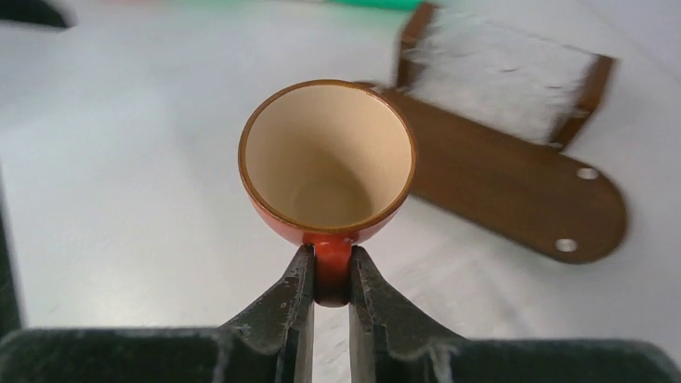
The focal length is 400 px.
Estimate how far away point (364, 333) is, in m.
0.078
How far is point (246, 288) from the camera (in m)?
0.366
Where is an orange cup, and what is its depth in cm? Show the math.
Location: (328, 152)
Edges: (283, 237), (366, 88)
Size in pixels = sqrt((366 - 283)**2 + (237 - 88)**2) = 171 px
True size ~ 6.4 cm
Depth = focal length * true size / size in pixels = 400 * 6.4 / 171 = 15.0 cm
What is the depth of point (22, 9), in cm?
26.5
